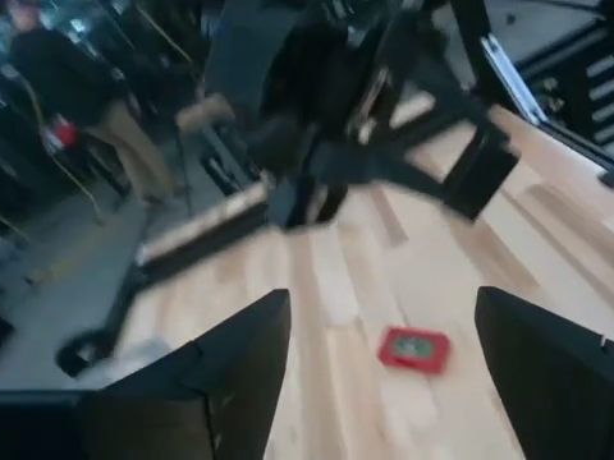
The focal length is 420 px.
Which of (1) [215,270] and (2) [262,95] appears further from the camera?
(1) [215,270]

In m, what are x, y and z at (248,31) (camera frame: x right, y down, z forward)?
(-0.026, -0.090, 0.192)

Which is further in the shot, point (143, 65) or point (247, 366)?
point (143, 65)

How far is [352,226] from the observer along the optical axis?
615 millimetres

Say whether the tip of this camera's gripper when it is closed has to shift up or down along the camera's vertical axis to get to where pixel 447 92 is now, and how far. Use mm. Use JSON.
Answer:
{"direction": "up", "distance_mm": 90}

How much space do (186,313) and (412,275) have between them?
0.377m

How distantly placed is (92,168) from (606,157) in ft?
18.207

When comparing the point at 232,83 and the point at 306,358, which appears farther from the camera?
the point at 306,358

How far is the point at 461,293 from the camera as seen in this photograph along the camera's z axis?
1.368 ft

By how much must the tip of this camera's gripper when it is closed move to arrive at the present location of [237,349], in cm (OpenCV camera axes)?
(-3.3, 0.0, -3.6)

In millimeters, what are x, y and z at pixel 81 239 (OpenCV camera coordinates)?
(-2487, 109, 4871)

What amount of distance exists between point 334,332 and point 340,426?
11.3 cm

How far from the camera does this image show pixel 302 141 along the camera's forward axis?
0.791 ft

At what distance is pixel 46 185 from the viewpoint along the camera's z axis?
522.9 cm

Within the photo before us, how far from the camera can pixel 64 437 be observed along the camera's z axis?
38 millimetres

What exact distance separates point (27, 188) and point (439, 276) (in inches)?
232.70

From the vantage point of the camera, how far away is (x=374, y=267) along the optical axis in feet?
1.707

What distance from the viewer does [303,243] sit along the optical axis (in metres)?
0.651

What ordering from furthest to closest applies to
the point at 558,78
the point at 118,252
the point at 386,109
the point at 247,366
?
the point at 118,252, the point at 558,78, the point at 386,109, the point at 247,366

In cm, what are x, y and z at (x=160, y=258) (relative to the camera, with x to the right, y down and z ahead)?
(-28.5, 5.7, 85.0)

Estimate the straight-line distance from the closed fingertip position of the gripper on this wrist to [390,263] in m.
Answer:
0.412

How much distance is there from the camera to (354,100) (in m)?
0.230

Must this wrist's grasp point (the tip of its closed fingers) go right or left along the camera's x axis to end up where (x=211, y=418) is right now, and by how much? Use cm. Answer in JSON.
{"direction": "left", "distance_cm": 3.5}

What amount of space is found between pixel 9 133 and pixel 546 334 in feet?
19.264

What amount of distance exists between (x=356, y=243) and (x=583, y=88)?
48.1 centimetres

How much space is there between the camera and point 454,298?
0.416 meters

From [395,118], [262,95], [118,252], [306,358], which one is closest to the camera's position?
[262,95]
